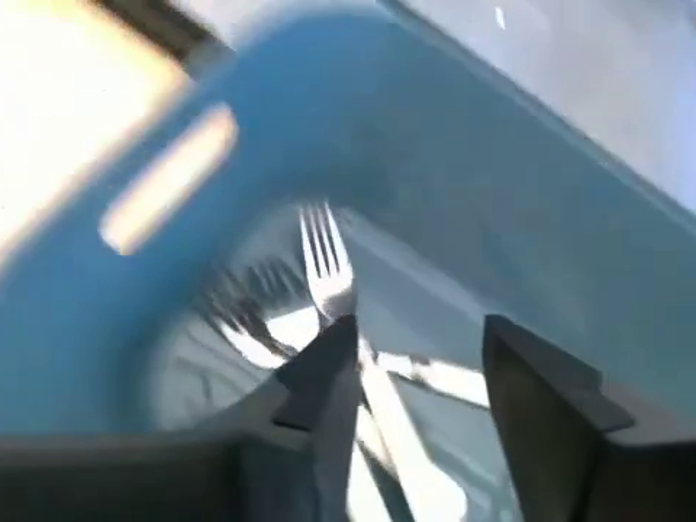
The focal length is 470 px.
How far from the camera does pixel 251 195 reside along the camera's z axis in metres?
0.224

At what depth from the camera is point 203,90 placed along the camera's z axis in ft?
0.478

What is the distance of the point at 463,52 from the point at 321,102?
0.061 metres

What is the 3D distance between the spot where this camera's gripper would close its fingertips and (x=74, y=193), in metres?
0.093

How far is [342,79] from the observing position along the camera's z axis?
7.61 inches

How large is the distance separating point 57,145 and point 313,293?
0.146 metres

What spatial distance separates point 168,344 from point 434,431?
13.4 centimetres

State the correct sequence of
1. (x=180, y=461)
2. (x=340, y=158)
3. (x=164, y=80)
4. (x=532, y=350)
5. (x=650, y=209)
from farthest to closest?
1. (x=164, y=80)
2. (x=340, y=158)
3. (x=650, y=209)
4. (x=532, y=350)
5. (x=180, y=461)

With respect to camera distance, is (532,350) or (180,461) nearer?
(180,461)

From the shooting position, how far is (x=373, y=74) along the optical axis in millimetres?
194

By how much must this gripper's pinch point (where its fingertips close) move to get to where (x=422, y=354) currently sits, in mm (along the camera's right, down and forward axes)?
(23, 31, 142)

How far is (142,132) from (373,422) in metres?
0.166

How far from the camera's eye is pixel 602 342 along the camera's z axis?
0.809ft

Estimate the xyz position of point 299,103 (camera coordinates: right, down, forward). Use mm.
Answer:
(-20, -64, 196)

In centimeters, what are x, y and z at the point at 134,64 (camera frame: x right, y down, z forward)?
(-11.8, -10.9, 26.9)

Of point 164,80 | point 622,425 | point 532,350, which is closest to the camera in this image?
point 622,425

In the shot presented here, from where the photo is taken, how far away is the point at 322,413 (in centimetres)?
6.5

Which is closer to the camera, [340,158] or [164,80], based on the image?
[340,158]

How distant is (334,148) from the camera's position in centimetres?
23.3

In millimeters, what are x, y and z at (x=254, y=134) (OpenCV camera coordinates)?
(-37, -50, 190)

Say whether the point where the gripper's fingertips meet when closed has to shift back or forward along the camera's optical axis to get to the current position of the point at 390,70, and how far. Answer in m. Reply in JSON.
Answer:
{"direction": "forward", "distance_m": 0.083}

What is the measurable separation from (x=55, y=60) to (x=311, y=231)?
0.161m

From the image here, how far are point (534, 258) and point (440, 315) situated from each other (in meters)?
0.059

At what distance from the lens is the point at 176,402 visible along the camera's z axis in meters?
0.213

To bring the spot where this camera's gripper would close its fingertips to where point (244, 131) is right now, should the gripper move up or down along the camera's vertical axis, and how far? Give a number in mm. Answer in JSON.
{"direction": "up", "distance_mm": 68}

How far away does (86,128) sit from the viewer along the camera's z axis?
249 millimetres

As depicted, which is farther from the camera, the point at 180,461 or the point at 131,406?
the point at 131,406
